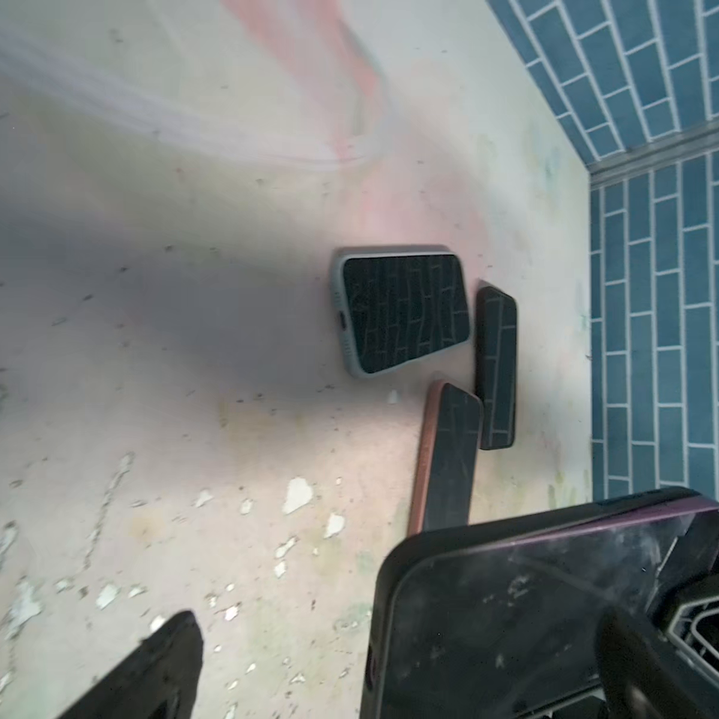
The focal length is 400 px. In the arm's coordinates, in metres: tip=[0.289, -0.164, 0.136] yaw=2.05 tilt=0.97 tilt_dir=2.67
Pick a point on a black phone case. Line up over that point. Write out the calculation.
Black phone case: pixel (497, 313)
Spot straight below the gripper: (378, 621)
Gap right in the picture ≈ 0.301 m
Gap up in the picture ≈ 0.135 m
Picture right, in the arm's axes = (cos(yaw), sin(yaw)) = (cos(2.05), sin(2.05)) = (-0.461, 0.887)
Picture up, in the arm's axes = (-sin(yaw), cos(yaw)) = (-0.887, -0.461)
Move = gap right * picture right + gap up * picture up = 0.301 * (-0.461, 0.887) + 0.135 * (-0.887, -0.461) = (-0.259, 0.205) m
Target = tip + move = (0.289, -0.164) + (-0.259, 0.205) = (0.030, 0.041) m
Distance to move = sqrt((-0.259)^2 + 0.205^2) = 0.330 m
Lined up before moving (within 0.02 m)? 0.330 >= 0.02, so no
